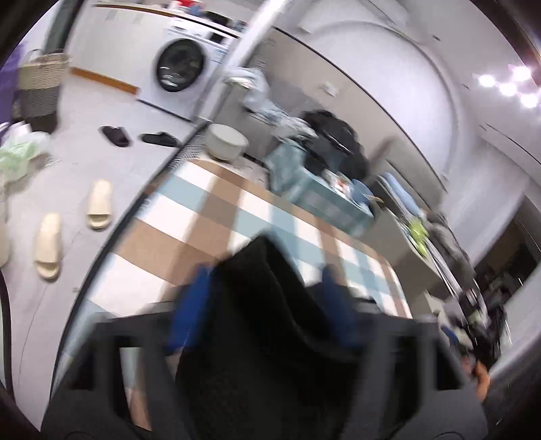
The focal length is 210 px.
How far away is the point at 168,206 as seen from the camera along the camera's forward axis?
0.282m

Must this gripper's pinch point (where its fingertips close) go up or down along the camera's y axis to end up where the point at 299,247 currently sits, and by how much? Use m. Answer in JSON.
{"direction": "down", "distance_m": 0.033}

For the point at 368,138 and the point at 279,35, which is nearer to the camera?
the point at 279,35

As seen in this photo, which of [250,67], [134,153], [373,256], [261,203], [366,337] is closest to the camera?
[366,337]

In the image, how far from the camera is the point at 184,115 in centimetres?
160.7

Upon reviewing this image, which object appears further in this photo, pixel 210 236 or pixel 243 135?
pixel 243 135

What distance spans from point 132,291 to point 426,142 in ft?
12.345

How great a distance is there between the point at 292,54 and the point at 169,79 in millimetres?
1321

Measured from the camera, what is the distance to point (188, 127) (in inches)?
62.03

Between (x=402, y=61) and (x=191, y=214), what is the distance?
10.416ft

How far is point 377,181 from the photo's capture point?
2.409 m

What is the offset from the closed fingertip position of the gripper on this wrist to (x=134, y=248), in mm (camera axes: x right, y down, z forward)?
(-149, 8, 74)

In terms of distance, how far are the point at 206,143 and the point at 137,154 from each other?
0.501m

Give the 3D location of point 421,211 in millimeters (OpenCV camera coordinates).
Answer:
(2574, -5, 2671)

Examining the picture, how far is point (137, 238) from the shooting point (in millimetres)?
216

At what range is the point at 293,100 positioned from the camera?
202.3 cm

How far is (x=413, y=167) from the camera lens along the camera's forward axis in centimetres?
258.8

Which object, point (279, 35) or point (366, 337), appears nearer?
point (366, 337)

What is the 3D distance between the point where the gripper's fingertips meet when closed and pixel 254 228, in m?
0.227

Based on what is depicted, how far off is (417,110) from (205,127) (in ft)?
9.500

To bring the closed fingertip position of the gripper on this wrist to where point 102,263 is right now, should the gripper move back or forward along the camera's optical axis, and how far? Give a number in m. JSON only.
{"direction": "forward", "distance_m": 0.037}

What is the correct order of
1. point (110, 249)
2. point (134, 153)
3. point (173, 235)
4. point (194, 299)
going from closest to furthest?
point (194, 299) → point (110, 249) → point (173, 235) → point (134, 153)

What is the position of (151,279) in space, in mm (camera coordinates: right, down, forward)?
(-122, 73, 193)

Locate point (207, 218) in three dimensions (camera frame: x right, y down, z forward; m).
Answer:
(-0.086, 0.011, 0.309)

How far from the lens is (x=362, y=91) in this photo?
204.1 cm

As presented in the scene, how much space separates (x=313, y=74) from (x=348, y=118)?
70.3 cm

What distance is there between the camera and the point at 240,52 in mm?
1334
